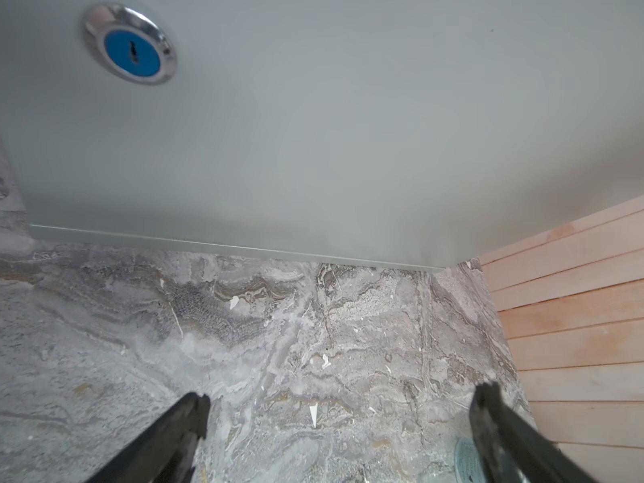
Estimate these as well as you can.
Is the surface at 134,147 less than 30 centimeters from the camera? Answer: yes
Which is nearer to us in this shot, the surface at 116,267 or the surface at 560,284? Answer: The nearer one is the surface at 116,267.
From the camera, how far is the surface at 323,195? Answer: I'd say 20.5 centimeters.
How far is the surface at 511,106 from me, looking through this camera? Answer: Looks like 14.9 centimeters.
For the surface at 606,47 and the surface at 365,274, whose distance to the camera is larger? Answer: The farther one is the surface at 365,274.
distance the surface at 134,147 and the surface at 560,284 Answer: Roughly 79.3 centimeters in a straight line.
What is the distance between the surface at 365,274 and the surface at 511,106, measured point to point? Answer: The distance is about 26.8 centimeters.
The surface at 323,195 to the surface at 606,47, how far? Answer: I'd say 16.4 centimeters.
